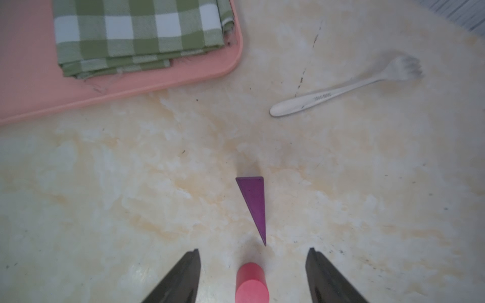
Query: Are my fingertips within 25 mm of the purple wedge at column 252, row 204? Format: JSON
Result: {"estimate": false}
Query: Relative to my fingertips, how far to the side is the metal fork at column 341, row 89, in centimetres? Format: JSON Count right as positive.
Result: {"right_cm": 10.5}
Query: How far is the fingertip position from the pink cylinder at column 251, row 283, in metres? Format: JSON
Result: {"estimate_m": 0.069}
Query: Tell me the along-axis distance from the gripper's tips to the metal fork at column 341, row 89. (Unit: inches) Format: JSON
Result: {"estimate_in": 5.6}
